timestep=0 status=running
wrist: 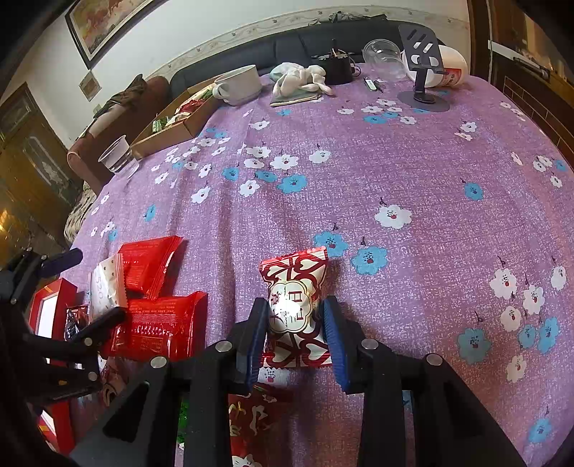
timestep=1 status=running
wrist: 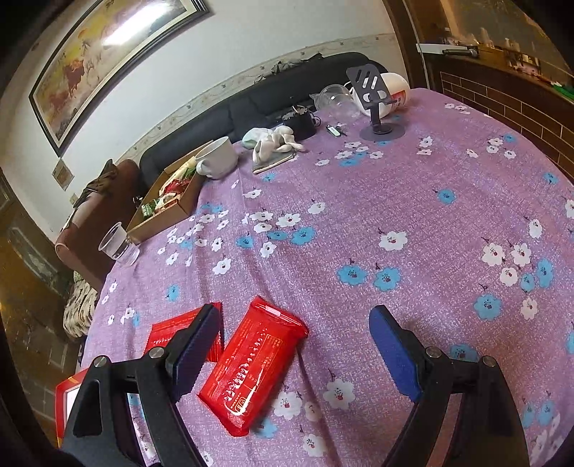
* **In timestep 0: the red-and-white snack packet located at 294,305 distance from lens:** 4.3 inches
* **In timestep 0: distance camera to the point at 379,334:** 4.3 inches
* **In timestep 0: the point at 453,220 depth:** 5.2 inches
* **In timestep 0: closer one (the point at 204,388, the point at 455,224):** the point at 204,388
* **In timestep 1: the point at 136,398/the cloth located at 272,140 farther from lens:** the cloth located at 272,140
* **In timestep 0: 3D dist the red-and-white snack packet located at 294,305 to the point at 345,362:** 1.8 inches
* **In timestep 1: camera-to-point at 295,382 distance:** 5.4 inches
